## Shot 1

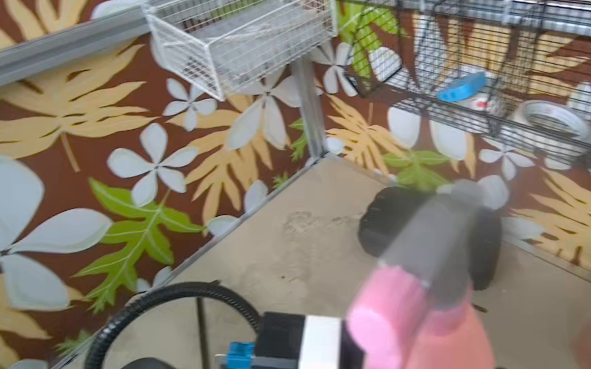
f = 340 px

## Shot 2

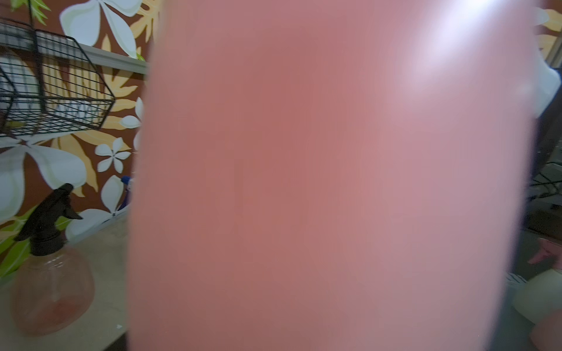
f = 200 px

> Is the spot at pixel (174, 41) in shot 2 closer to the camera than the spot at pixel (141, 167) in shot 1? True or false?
True.
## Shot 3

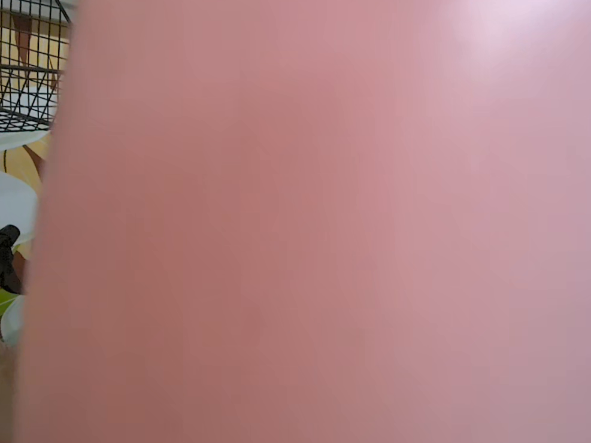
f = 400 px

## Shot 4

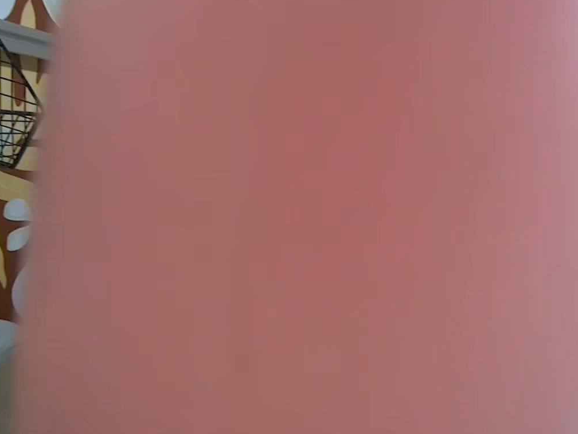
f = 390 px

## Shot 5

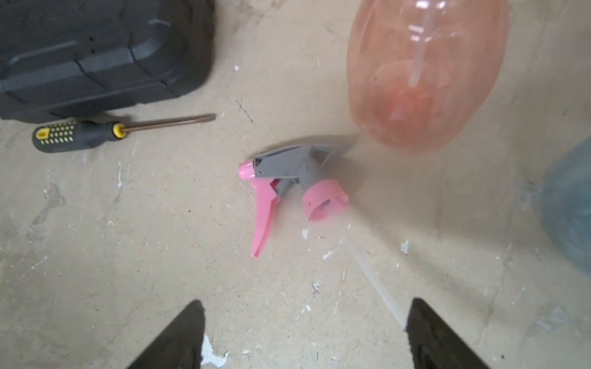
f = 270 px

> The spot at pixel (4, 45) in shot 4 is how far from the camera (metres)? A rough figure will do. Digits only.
0.49
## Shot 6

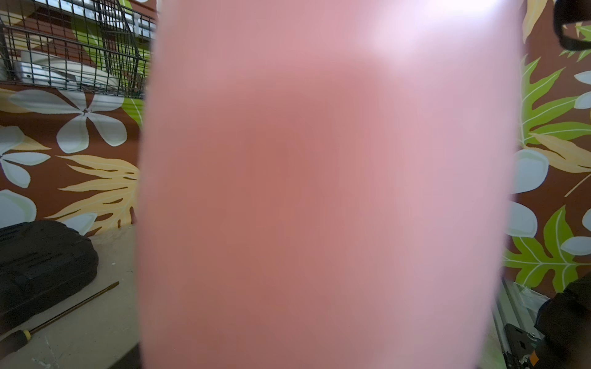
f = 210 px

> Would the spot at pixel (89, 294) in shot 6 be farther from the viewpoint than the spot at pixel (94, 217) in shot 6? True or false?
False.
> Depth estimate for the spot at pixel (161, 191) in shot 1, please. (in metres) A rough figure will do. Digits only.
0.73
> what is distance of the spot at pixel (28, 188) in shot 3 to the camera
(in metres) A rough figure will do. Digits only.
0.52
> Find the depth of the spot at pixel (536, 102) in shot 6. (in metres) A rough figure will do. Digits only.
0.46
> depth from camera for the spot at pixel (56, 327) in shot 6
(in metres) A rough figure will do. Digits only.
0.27
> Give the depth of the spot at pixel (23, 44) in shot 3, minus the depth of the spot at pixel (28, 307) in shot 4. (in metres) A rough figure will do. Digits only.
0.38
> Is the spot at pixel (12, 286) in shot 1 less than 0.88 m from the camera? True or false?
True.
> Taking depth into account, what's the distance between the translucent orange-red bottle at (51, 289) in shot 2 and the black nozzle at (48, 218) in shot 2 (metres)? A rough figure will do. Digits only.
0.10
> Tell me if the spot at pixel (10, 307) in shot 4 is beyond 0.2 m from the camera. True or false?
True.
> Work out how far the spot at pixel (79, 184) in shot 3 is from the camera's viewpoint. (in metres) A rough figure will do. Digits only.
0.05
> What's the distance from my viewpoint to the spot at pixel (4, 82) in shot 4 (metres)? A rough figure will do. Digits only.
0.52
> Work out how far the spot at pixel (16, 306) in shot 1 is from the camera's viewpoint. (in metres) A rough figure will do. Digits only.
0.64
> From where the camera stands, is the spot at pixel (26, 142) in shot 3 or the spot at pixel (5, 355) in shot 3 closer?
spot at pixel (5, 355) in shot 3
